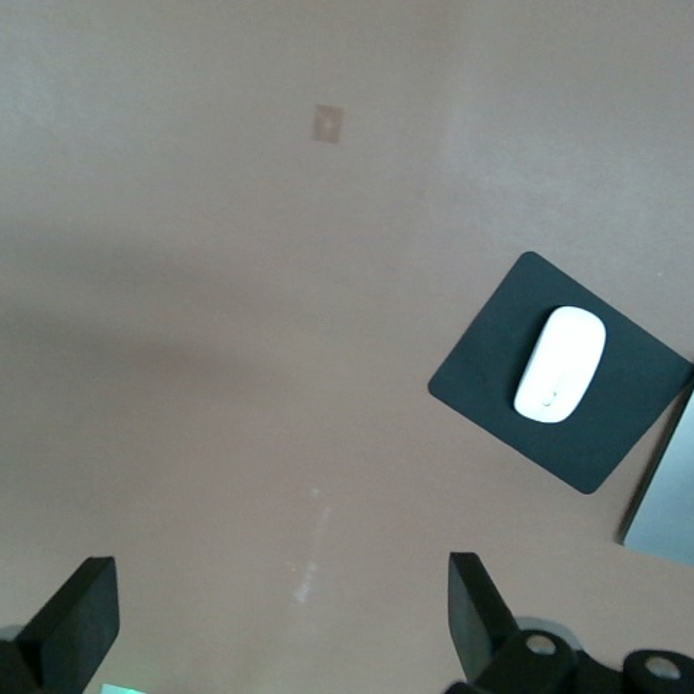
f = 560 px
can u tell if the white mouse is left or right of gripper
Right, I think.

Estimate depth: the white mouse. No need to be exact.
Approximately 0.52 m.

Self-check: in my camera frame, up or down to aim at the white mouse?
Looks like up.

